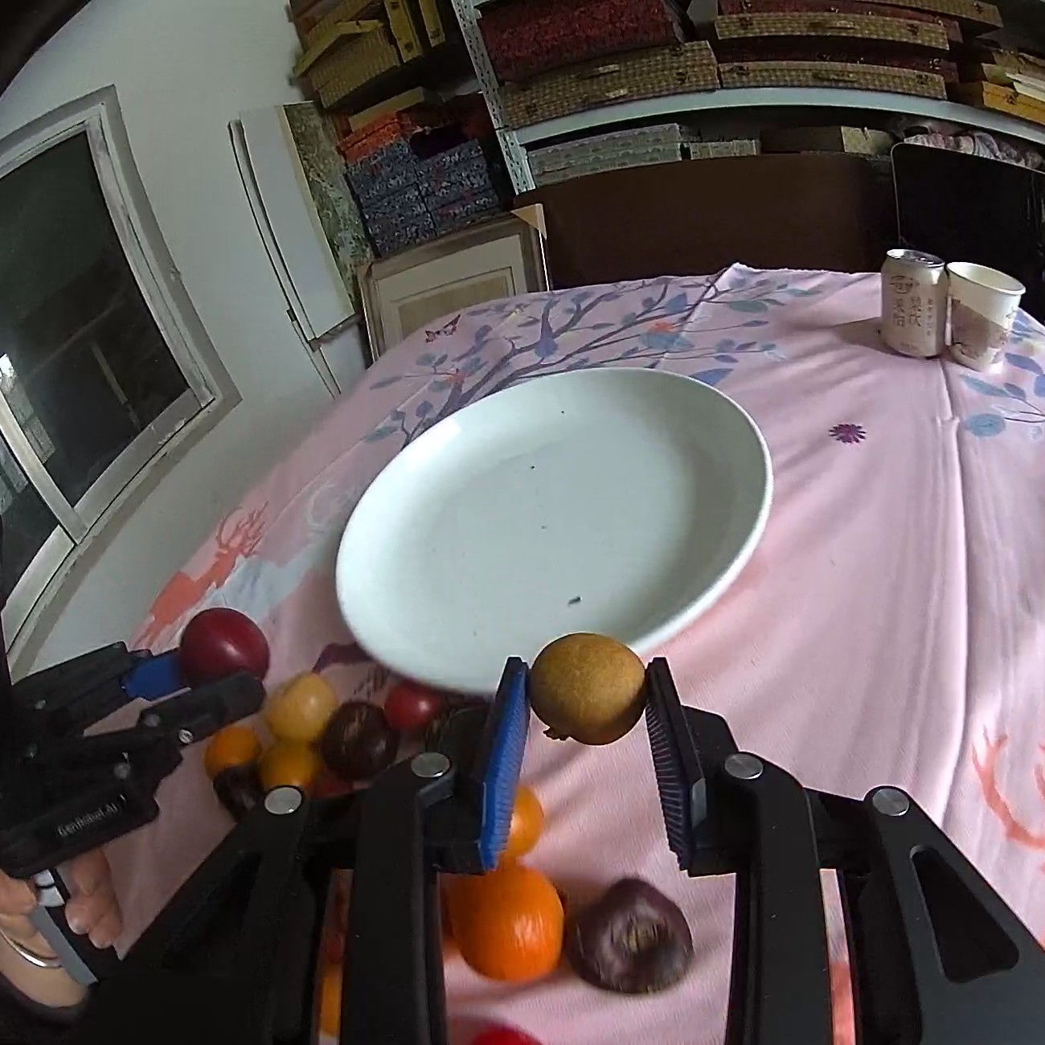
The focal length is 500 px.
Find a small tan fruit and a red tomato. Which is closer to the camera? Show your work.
Small tan fruit: pixel (587, 680), depth ≈ 10.7 cm
Red tomato: pixel (221, 640), depth ≈ 14.9 cm
Comparison: 10.7 < 14.9
Answer: small tan fruit
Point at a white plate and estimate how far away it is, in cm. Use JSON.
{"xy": [605, 502], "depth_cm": 29.5}
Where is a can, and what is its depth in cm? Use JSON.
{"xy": [913, 280], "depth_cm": 30.3}
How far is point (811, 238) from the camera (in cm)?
89.0
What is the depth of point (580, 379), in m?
0.359
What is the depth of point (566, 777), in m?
0.190
